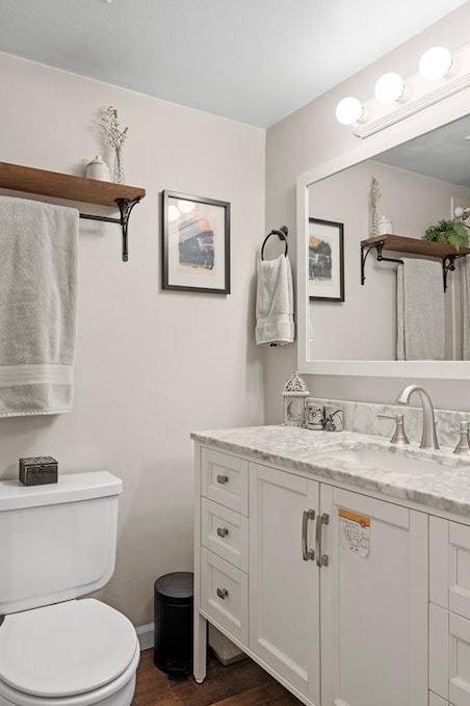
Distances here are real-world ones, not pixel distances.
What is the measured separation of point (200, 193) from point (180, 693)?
202 cm

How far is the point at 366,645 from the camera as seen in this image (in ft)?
4.48

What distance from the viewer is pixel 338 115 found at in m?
2.12

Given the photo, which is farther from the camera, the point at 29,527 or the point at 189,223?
the point at 189,223

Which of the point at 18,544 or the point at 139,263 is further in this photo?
the point at 139,263

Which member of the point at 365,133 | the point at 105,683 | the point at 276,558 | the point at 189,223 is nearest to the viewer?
the point at 105,683

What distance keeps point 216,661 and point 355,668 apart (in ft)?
3.30

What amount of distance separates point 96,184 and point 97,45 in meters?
0.49

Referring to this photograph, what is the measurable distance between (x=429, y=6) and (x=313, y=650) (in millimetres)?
2008

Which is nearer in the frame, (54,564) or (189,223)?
(54,564)

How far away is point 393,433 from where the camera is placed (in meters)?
1.96

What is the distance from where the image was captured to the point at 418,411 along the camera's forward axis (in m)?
1.91

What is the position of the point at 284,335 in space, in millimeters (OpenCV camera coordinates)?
(220, -78, 2443)

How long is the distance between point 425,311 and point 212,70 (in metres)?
1.26

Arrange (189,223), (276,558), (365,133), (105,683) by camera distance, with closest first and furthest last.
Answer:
(105,683) < (276,558) < (365,133) < (189,223)

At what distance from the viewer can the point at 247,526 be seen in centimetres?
185

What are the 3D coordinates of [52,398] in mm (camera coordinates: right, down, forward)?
(-657, 165, 2037)

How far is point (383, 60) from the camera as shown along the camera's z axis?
204 centimetres

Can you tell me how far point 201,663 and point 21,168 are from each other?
1.92 metres

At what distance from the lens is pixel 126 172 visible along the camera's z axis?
234cm

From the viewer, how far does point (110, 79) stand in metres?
2.27

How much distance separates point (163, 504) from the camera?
243 cm

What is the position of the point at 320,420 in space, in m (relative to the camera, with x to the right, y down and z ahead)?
(0.35, 0.27, 2.25)
